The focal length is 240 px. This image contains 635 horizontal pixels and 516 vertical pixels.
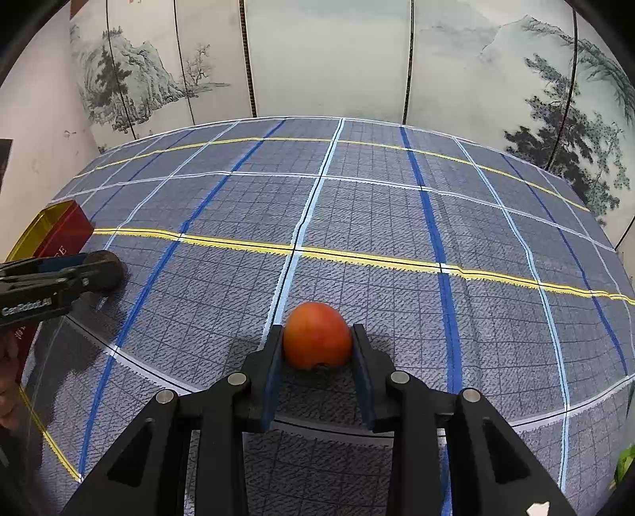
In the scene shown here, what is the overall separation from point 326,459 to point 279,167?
26.7cm

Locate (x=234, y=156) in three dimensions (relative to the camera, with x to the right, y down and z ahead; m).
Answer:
(-0.106, -0.148, 0.284)

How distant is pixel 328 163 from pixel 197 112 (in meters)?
1.01

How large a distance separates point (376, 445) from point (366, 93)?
79.3 cm

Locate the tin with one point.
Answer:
(60, 226)

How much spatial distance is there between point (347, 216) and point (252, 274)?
0.09m

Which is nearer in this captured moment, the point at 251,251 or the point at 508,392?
the point at 508,392

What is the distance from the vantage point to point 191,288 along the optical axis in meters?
0.15

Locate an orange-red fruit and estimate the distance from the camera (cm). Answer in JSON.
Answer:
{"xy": [318, 334], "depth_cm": 9.9}

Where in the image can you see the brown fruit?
(102, 256)

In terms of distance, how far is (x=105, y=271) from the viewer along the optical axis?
0.13 metres

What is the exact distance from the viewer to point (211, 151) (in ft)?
1.01

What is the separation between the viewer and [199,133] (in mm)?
389

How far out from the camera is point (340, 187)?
0.22 metres

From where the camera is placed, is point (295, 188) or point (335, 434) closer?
point (335, 434)

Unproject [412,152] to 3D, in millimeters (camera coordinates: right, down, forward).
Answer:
(130, -159, 284)

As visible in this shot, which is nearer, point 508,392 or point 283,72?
point 508,392

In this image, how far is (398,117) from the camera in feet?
2.02

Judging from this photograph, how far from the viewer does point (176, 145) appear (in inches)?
14.06

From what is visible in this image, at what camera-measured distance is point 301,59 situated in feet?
1.73
